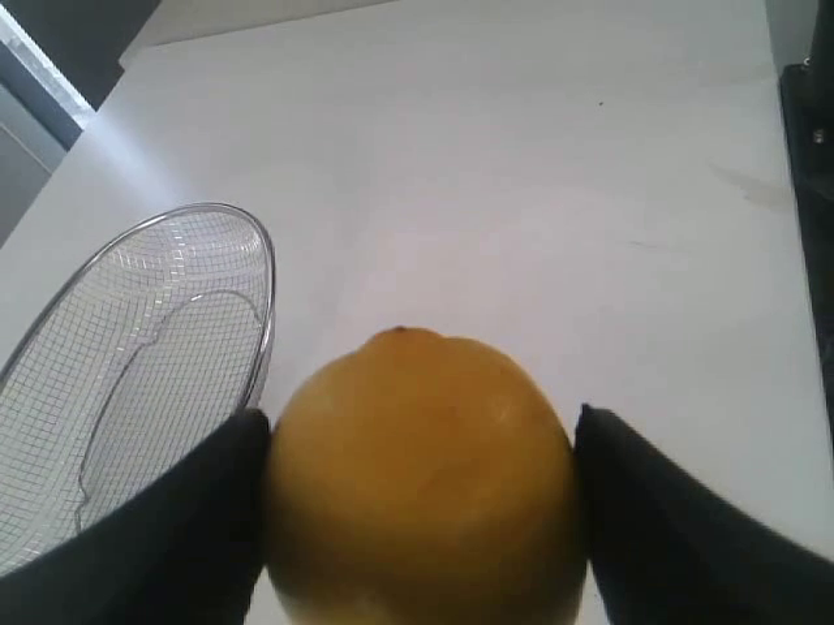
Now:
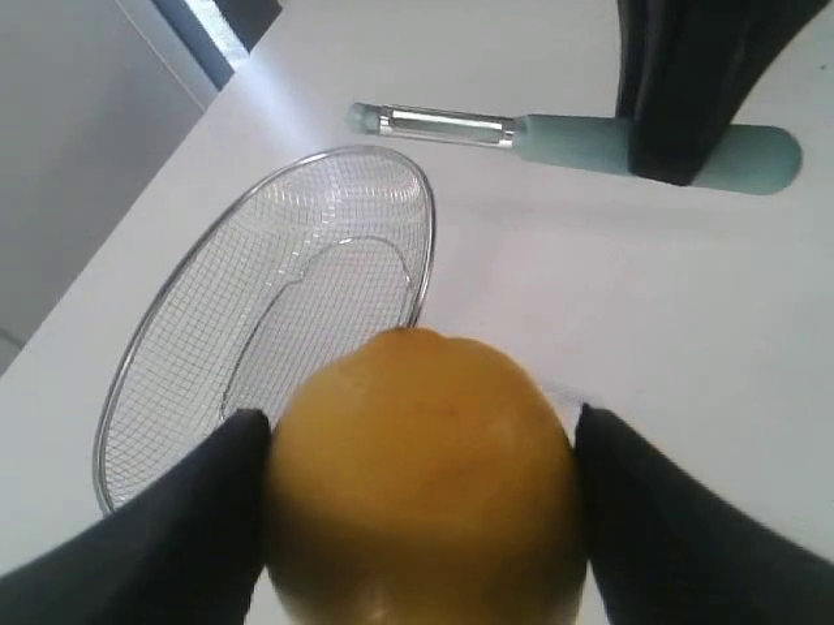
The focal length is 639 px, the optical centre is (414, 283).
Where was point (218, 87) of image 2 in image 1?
[65, 148]
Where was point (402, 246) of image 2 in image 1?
[252, 296]
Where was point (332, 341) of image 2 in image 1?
[190, 397]
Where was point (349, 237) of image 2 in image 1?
[200, 293]
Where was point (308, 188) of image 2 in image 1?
[153, 249]
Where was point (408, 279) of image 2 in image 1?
[260, 326]
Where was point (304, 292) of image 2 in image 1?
[159, 352]
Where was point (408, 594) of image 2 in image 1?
moved
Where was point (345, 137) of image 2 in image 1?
[193, 194]
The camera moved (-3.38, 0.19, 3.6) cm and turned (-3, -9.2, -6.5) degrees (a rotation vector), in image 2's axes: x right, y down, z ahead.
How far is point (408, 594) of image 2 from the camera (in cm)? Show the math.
Same point in image 1: it moved, so can't triangulate
Depth ≈ 8.8 cm
